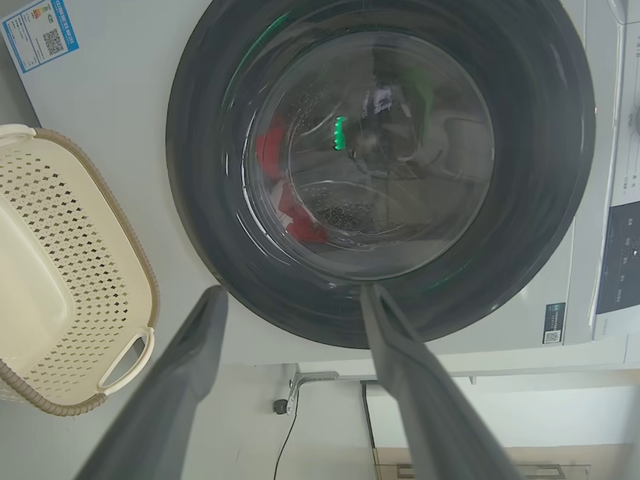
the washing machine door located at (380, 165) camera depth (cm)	47.0
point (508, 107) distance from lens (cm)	38.7
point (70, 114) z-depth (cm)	39.7
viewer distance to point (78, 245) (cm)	40.8
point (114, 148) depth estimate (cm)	41.2
